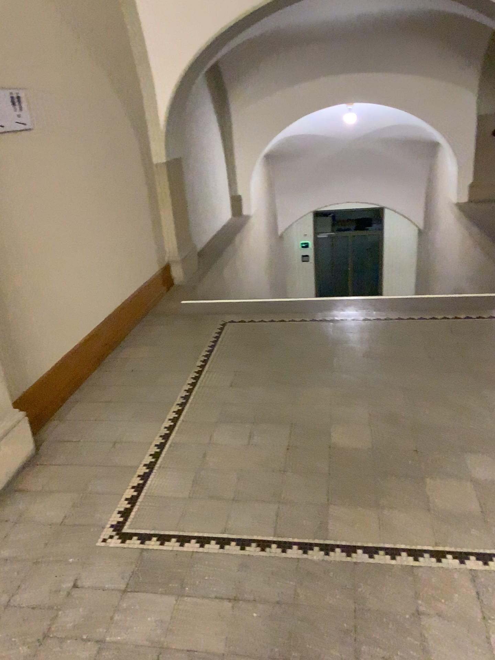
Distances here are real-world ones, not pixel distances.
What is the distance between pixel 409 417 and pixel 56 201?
2.38m

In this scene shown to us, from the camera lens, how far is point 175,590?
75.4 inches

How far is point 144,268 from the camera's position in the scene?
4.76m

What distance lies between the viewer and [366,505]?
2236mm

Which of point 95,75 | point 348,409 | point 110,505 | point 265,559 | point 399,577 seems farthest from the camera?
point 95,75

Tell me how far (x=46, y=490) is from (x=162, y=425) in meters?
0.68

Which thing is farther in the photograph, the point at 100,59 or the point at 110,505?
the point at 100,59

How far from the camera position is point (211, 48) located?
462 centimetres

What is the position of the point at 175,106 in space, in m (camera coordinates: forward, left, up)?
(4.86, 0.63, 1.93)

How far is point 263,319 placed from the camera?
430 centimetres

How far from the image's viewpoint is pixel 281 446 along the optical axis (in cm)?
268

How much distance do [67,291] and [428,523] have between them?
96.5 inches

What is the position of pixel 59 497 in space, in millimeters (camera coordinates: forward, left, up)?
(2439, 835, -780)

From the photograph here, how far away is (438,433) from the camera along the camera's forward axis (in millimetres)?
2666

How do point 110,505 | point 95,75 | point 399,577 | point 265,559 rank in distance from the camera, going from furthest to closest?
1. point 95,75
2. point 110,505
3. point 265,559
4. point 399,577

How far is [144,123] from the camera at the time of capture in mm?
4723

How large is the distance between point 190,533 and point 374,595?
2.40 ft

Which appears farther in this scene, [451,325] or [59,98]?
[451,325]

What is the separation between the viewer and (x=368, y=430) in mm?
2734

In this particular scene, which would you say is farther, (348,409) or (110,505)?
(348,409)

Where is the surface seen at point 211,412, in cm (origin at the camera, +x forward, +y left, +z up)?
(304, 19, -50)

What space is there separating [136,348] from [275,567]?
2.27 meters

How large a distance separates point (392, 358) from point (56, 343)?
6.79 feet
